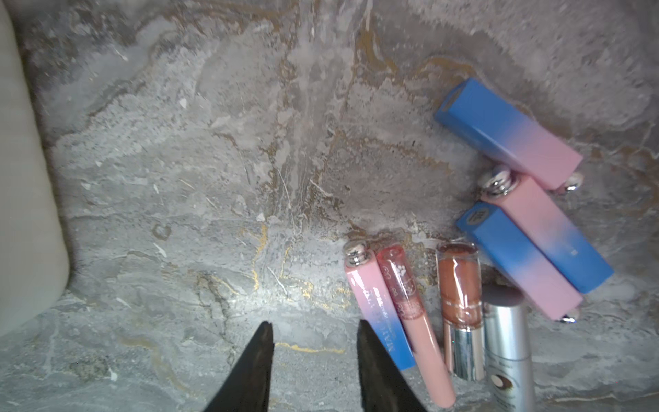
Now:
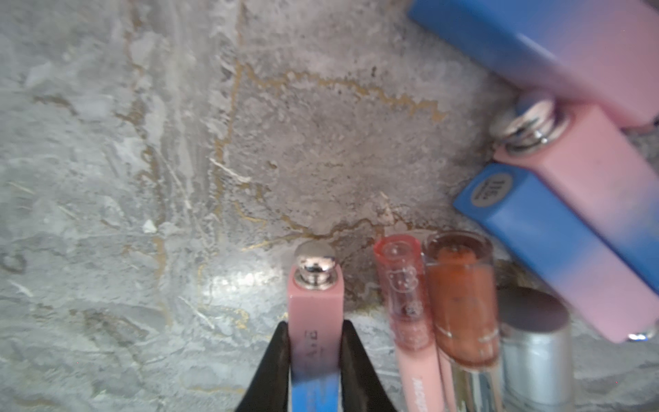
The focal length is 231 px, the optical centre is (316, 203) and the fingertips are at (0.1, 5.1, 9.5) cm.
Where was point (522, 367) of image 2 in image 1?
[496, 333]
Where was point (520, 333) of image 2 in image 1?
[494, 307]
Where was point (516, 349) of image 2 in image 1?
[492, 320]
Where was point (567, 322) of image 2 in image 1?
[524, 304]
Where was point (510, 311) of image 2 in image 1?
[489, 296]
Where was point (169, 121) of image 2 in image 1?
[290, 155]
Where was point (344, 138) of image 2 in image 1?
[392, 177]
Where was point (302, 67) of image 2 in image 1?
[373, 136]
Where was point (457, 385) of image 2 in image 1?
[453, 341]
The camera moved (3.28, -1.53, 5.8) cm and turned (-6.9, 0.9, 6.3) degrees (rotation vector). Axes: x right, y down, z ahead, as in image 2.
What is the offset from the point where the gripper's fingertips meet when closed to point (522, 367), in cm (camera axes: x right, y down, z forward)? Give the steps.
Match in image 1: (496, 333)
Lens distortion: small
Without the rotation = (496, 333) rotated by (6.9, -0.9, -6.3) degrees = (492, 279)
Shift in y = 279 − 367 = -88 px
Pixels from centre = 279 − 203 = 76 px
Depth = (focal length × move down − pixels from centre × move ahead) / shift = (231 × (-1.53) − 76 × 5.8) / (-88) = (-353.43 − 440.8) / (-88) = -794.23 / (-88) = 9.0 cm
Right of the camera ≈ 8.1 cm
Down from the camera ≈ 6.0 cm
From the fingertips = (right, down, depth) − fingertips = (8.1, 6.0, 9.0) − (0.1, 5.1, 9.5) = (8.0, 0.9, -0.5) cm
Is that point where the fingertips would close? no
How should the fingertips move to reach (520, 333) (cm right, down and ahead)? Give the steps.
Match in image 1: (494, 307)
Lens distortion: small
Without the rotation = (494, 307) rotated by (6.9, -0.9, -6.3) degrees = (490, 256)
Shift in y = 256 − 333 = -77 px
Pixels from centre = 256 − 203 = 53 px
Depth = (focal length × move down − pixels from centre × move ahead) / shift = (231 × (-1.53) − 53 × 5.8) / (-77) = (-353.43 − 307.4) / (-77) = -660.83 / (-77) = 8.6 cm
Right of the camera ≈ 7.6 cm
Down from the camera ≈ 4.5 cm
From the fingertips = (right, down, depth) − fingertips = (7.6, 4.5, 8.6) − (0.1, 5.1, 9.5) = (7.5, -0.6, -0.9) cm
Is that point where the fingertips would close? no
